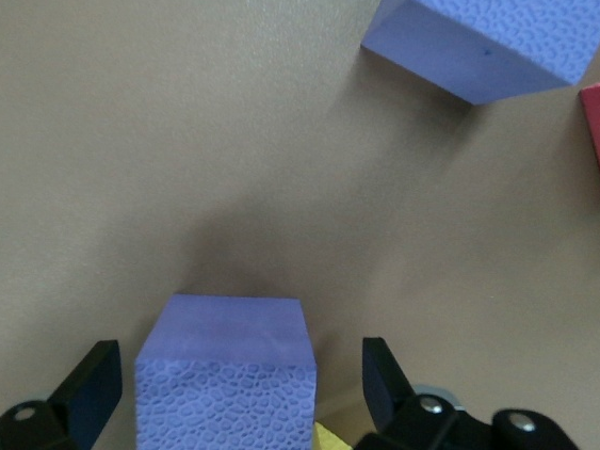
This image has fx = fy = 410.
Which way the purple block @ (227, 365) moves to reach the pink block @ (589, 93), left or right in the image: right.
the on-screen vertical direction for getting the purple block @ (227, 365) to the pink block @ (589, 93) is up
